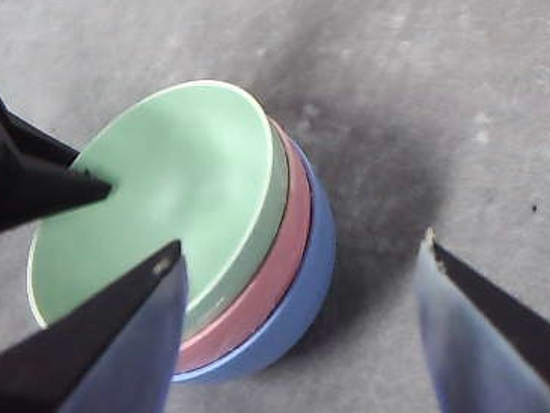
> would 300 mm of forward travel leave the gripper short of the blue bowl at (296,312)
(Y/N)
N.
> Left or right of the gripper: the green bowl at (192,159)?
Left.
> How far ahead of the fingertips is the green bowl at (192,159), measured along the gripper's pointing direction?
250 mm.
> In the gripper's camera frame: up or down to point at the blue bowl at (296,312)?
Down.
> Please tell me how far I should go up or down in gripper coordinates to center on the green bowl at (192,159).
Down: 90 mm.
